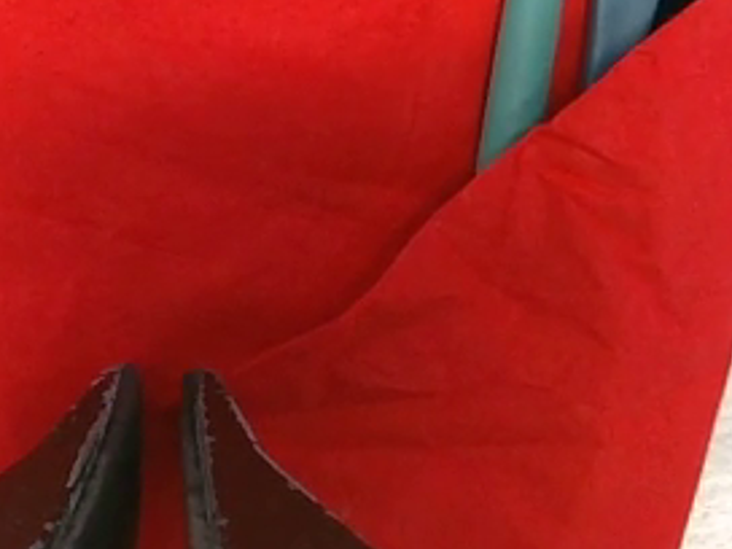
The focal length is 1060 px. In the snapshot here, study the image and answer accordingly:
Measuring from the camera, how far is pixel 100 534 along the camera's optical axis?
3.92 inches

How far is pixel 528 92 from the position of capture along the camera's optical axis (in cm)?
15.7

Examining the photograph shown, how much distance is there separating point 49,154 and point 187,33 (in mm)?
26

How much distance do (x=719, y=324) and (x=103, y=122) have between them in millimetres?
96

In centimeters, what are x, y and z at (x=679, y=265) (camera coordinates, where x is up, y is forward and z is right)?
(0.1, 16.3, 4.5)

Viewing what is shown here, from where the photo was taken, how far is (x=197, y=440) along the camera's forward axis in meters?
0.112

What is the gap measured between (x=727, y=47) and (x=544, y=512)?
0.241 ft

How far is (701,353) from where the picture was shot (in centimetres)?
16.8

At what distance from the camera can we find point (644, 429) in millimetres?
167

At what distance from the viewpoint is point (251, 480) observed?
0.327 feet

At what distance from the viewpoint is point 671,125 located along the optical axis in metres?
0.159

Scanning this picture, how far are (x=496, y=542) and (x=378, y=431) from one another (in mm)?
25

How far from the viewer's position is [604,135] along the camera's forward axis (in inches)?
6.13

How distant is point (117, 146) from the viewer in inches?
5.68

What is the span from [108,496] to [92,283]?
0.148 ft

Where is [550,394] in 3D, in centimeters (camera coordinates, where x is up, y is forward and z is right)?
(-1.8, 16.2, 2.7)

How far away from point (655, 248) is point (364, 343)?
4.4 cm

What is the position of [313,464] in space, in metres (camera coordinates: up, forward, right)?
(-0.028, 0.157, -0.008)
